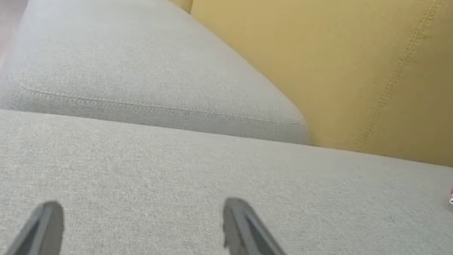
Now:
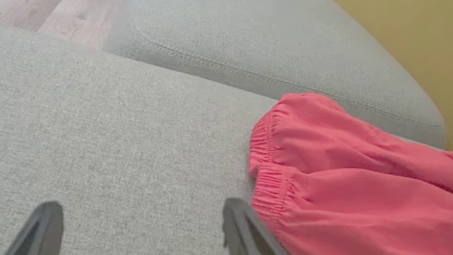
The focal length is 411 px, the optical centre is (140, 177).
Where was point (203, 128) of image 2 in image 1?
[61, 162]
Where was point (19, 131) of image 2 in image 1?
out of view
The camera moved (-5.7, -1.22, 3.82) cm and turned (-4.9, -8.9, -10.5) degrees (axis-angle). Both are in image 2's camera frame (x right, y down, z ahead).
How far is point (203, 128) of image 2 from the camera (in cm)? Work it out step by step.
Match in image 1: (61, 162)
Lens distortion: small
Without the rotation = (61, 162) rotated by (4.9, 8.9, 10.5) degrees = (132, 119)
Parallax in x = 132 - 203 = -71 px
Pixels from centre = 132 - 140 = -8 px
Depth = (focal length * move right - pixels from centre * move ahead) / parallax = (411 * (-5.7) - (-8) * 3.82) / (-71) = (-2342.7 - (-30.56)) / (-71) = -2312.14 / (-71) = 32.6 cm
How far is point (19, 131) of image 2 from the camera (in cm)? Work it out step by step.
Match in image 1: out of view, so can't triangulate
Estimated depth: about 27.0 cm
